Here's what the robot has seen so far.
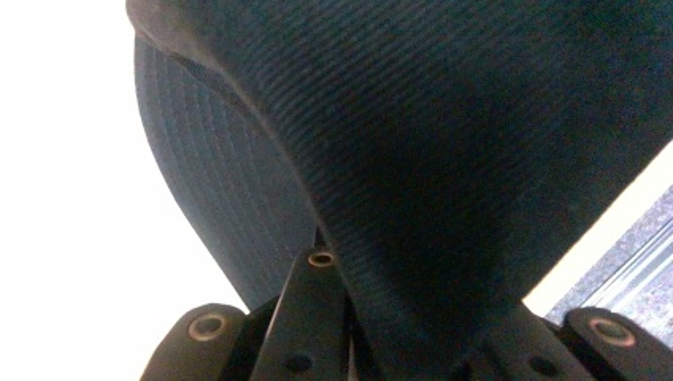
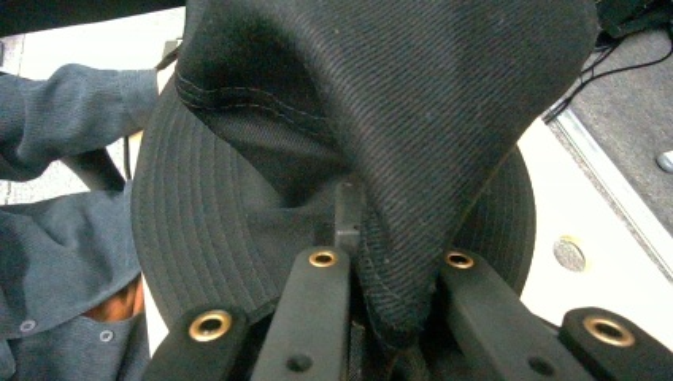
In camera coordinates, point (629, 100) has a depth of 1323 millimeters.
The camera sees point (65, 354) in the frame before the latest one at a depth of 202 millimeters.
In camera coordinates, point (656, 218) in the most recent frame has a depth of 1091 millimeters.
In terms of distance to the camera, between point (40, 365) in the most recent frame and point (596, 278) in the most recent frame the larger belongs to point (596, 278) in the most recent frame.
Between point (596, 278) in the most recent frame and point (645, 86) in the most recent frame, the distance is 1385 millimeters.
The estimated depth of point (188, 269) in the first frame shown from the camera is 199 millimeters.
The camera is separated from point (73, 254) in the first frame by 193 millimeters.
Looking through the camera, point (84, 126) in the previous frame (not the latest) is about 183 millimeters away.
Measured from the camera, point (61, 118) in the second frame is 452 millimeters away.
